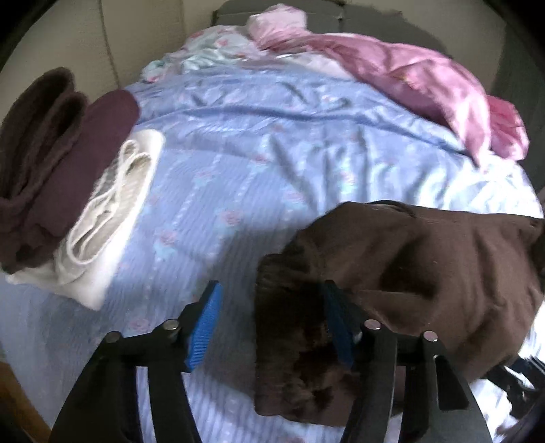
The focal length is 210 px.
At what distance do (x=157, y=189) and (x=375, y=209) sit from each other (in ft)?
0.737

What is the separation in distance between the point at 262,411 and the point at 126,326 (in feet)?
0.457

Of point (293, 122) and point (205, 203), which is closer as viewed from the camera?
point (205, 203)

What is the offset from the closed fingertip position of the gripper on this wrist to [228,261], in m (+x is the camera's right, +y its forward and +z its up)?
(-0.035, 0.044, 0.009)

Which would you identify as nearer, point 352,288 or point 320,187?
point 352,288

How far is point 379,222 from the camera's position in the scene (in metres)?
0.131

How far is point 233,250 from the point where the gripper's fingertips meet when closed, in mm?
61

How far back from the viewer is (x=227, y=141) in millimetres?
247

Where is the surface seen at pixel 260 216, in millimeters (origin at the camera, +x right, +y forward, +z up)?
(-8, 196, 14)

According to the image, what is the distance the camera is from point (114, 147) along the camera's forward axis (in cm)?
15.2

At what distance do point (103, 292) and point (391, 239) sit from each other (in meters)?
0.243

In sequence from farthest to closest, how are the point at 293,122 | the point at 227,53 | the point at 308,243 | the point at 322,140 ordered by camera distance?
the point at 227,53, the point at 293,122, the point at 322,140, the point at 308,243

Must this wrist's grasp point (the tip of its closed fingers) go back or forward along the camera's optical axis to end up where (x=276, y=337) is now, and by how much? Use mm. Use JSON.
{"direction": "back", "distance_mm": 20}

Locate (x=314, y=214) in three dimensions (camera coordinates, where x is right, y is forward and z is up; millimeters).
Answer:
(43, 197, 16)

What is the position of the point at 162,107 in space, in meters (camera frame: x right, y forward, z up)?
(-0.194, 0.298, 0.226)

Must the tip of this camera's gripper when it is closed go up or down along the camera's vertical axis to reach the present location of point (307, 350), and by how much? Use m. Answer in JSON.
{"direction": "down", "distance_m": 0.033}

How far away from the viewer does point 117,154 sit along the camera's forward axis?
0.539ft

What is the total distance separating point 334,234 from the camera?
0.416 feet

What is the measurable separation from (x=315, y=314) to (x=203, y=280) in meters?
0.099

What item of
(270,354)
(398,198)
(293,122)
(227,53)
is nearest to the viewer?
(270,354)

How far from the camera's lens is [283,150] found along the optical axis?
0.233 meters

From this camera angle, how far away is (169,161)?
240 millimetres

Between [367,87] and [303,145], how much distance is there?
273 millimetres

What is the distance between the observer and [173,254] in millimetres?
178

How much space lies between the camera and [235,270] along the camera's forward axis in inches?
6.74

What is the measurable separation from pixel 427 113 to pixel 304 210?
380mm
